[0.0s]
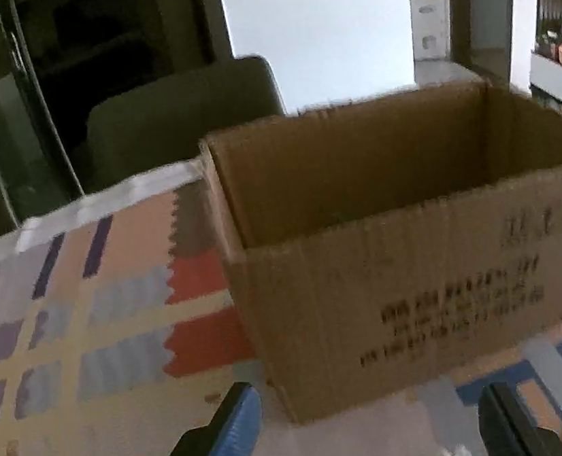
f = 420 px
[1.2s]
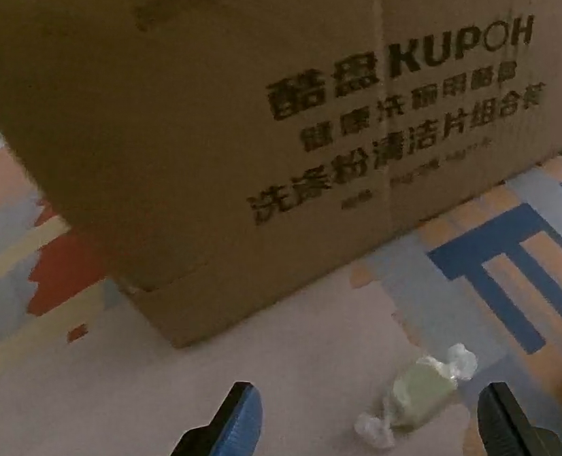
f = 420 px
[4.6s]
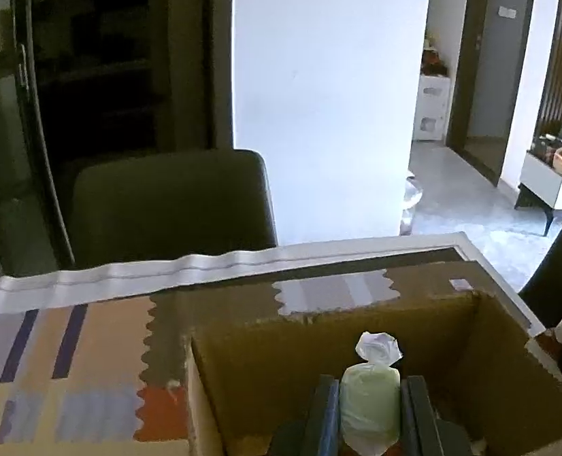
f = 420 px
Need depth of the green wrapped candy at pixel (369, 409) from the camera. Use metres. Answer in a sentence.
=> From the viewpoint of this photo, the green wrapped candy at pixel (369, 409) is 0.109 metres away.
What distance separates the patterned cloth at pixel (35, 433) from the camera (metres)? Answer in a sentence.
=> The patterned cloth at pixel (35, 433) appears at a camera distance of 0.359 metres.
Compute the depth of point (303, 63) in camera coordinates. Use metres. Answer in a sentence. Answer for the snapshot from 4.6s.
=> The camera is separated from point (303, 63) by 1.235 metres.
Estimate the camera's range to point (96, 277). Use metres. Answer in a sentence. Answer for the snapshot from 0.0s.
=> The distance from the camera to point (96, 277) is 0.464 metres.
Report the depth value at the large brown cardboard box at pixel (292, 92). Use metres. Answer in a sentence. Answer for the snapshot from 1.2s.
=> The distance between the lens and the large brown cardboard box at pixel (292, 92) is 0.112 metres.
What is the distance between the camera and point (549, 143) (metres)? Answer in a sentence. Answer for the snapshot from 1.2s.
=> Looking through the camera, point (549, 143) is about 0.180 metres away.
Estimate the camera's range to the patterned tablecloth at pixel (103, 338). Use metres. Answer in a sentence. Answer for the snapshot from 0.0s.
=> Seen from the camera, the patterned tablecloth at pixel (103, 338) lies at a depth of 0.380 metres.
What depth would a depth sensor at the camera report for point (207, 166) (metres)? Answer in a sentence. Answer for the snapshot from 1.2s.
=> The camera sees point (207, 166) at a depth of 0.118 metres.
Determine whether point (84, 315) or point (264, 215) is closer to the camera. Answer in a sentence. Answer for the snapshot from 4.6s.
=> Of the two, point (84, 315) and point (264, 215), the one nearest the camera is point (84, 315).
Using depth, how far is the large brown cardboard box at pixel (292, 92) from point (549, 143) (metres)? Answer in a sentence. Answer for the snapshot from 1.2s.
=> Taking depth into account, the large brown cardboard box at pixel (292, 92) and point (549, 143) are 0.149 metres apart.
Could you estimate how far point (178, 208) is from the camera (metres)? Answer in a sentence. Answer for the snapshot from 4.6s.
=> The camera depth at point (178, 208) is 0.727 metres.
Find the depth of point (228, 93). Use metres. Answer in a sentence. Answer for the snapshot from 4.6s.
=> The camera depth at point (228, 93) is 1.256 metres.
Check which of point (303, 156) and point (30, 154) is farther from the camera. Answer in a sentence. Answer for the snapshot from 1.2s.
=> Out of point (303, 156) and point (30, 154), the one further from the camera is point (303, 156).
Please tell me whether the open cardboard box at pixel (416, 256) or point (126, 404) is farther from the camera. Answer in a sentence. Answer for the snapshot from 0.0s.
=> Of the open cardboard box at pixel (416, 256) and point (126, 404), the camera is farther from point (126, 404).
